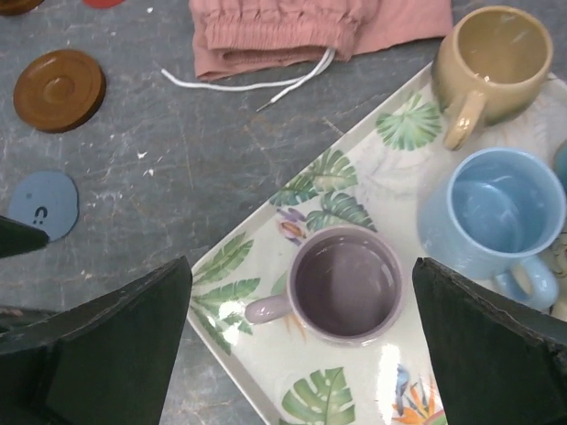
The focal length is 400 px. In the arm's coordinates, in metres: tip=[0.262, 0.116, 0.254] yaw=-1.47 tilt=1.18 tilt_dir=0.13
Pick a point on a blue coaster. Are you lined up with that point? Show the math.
Blue coaster: at (43, 201)
Where the gripper would land if it went straight down: (323, 308)
Error right in the image ≈ -0.314 m
Error up in the image ≈ 0.120 m
Image right, in the arm's axes = (cos(yaw), sin(yaw)) = (cos(-1.47), sin(-1.47)) = (0.101, -0.995)
Image up, in the arm's axes = (-sin(yaw), cos(yaw)) = (0.995, 0.101)
Move = error right × image right + error up × image up = -0.314 × (0.101, -0.995) + 0.120 × (0.995, 0.101) = (0.088, 0.325) m
New position = tip + move = (0.262, 0.116) + (0.088, 0.325) = (0.350, 0.441) m
Length of the move = √(0.088² + 0.325²) = 0.337 m
Lined up (within 0.02 m)? 0.337 ≥ 0.02, so no
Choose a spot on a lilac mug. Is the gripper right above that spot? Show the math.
Lilac mug: at (340, 297)
Where the gripper would land if it went straight down: (323, 308)
Error right in the image ≈ 0.015 m
Error up in the image ≈ 0.011 m
Image right, in the arm's axes = (cos(yaw), sin(yaw)) = (cos(-1.47), sin(-1.47)) = (0.101, -0.995)
Image up, in the arm's axes = (-sin(yaw), cos(yaw)) = (0.995, 0.101)
Move = error right × image right + error up × image up = 0.015 × (0.101, -0.995) + 0.011 × (0.995, 0.101) = (0.012, -0.014) m
New position = tip + move = (0.262, 0.116) + (0.012, -0.014) = (0.274, 0.102) m
Length of the move = √(0.012² + (-0.014)²) = 0.018 m
Lined up (within 0.02 m)? 0.018 < 0.02, so yes
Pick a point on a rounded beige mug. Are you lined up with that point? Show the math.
Rounded beige mug: at (494, 57)
Where the gripper would land if it went straight down: (323, 308)
Error right in the image ≈ 0.172 m
Error up in the image ≈ 0.238 m
Image right, in the arm's axes = (cos(yaw), sin(yaw)) = (cos(-1.47), sin(-1.47)) = (0.101, -0.995)
Image up, in the arm's axes = (-sin(yaw), cos(yaw)) = (0.995, 0.101)
Move = error right × image right + error up × image up = 0.172 × (0.101, -0.995) + 0.238 × (0.995, 0.101) = (0.254, -0.147) m
New position = tip + move = (0.262, 0.116) + (0.254, -0.147) = (0.516, -0.031) m
Length of the move = √(0.254² + (-0.147)²) = 0.293 m
Lined up (within 0.02 m)? 0.293 ≥ 0.02, so no
